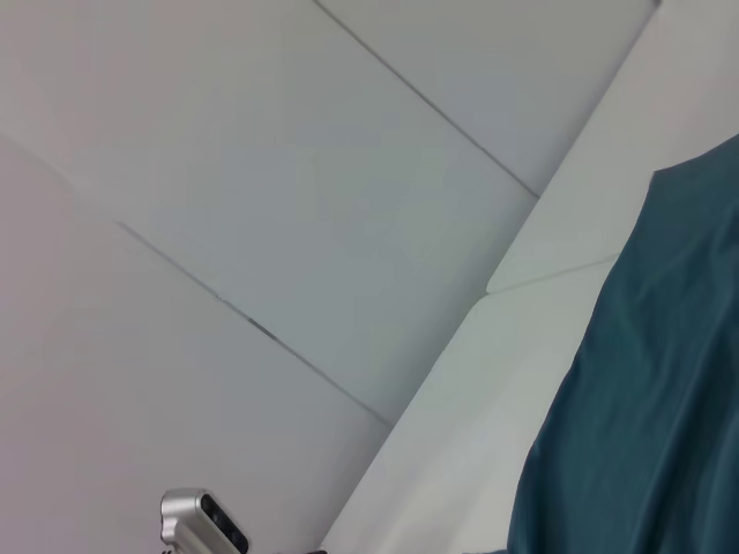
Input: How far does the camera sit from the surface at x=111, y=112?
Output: ~0.915 m
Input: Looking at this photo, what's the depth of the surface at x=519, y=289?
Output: ~0.860 m
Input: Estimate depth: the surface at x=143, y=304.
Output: ~0.914 m
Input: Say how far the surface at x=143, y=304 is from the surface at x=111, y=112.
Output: ~0.252 m
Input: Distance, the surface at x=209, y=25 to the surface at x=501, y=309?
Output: ~0.549 m
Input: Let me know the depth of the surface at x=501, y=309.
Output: ~0.865 m
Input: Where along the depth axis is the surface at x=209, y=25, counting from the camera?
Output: ~0.959 m
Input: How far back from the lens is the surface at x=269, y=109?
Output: ~0.978 m
